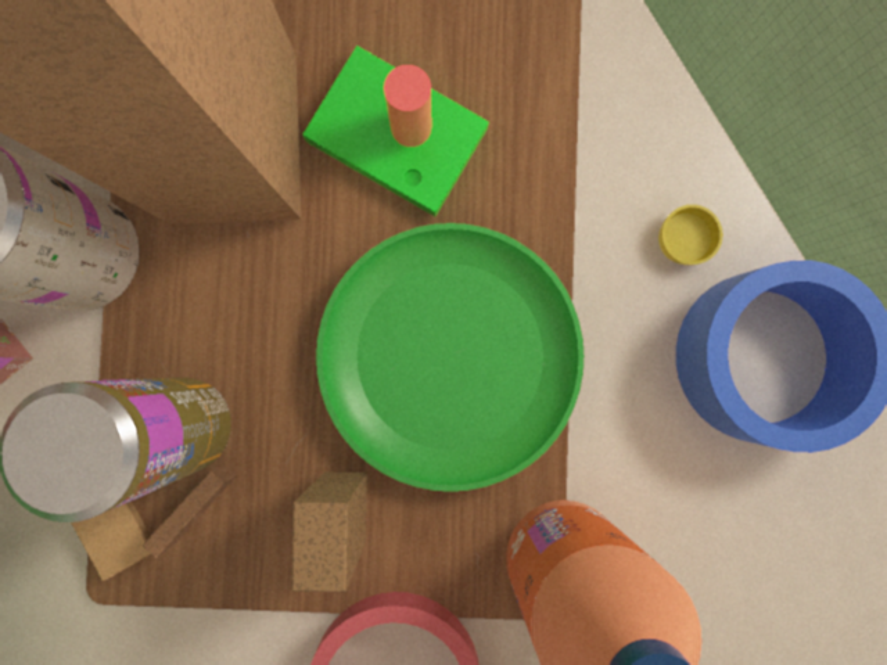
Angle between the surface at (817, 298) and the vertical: 0°
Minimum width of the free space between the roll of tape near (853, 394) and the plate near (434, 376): 2.2 inches
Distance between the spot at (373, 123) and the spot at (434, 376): 5.7 inches
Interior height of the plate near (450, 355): 0.6 inches
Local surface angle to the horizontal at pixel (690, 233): 0°
